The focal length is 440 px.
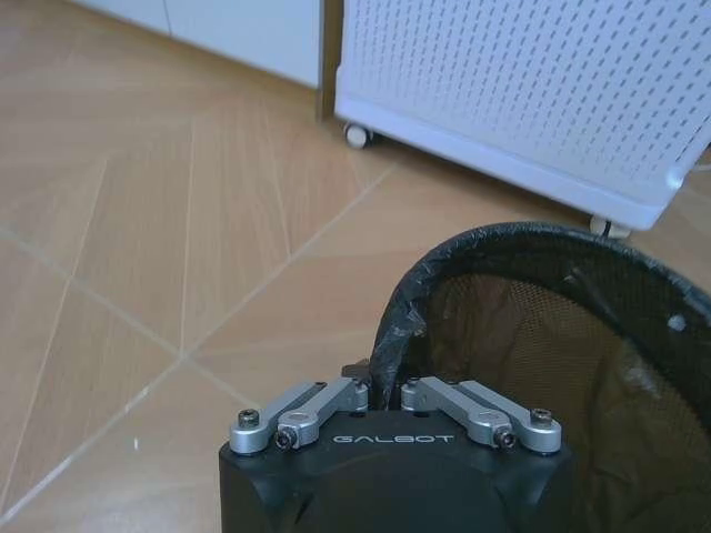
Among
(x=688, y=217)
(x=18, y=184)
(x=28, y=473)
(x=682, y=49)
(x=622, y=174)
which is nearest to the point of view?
(x=28, y=473)

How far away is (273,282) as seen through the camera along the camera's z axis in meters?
0.589

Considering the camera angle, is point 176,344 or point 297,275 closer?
point 176,344

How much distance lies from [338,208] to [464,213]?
210 millimetres

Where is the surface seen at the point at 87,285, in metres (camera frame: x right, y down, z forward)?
(-0.344, 0.018, 0.556)

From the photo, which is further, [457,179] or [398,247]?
[457,179]

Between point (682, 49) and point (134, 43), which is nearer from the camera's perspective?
point (682, 49)

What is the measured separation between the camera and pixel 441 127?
708 millimetres

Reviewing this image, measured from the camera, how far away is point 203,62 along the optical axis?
103.2 centimetres

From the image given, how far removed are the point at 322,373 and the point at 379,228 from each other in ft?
0.884

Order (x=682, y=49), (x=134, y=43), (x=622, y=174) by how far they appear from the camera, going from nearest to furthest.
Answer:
(x=682, y=49)
(x=622, y=174)
(x=134, y=43)

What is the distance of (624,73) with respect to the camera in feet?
1.754

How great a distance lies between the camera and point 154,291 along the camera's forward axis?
0.560 m

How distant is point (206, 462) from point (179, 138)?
61.4 cm

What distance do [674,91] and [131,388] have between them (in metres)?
0.712

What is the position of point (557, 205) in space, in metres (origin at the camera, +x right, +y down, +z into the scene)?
(0.350, -0.115, 0.763)

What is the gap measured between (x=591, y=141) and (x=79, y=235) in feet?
2.395

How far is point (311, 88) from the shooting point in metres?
0.926

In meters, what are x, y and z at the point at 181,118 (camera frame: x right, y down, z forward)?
(-0.348, -0.305, 0.865)

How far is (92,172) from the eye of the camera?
72.1 centimetres

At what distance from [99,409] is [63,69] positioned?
2.883 ft

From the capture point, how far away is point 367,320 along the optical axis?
0.559m

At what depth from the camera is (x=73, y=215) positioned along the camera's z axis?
2.113 feet
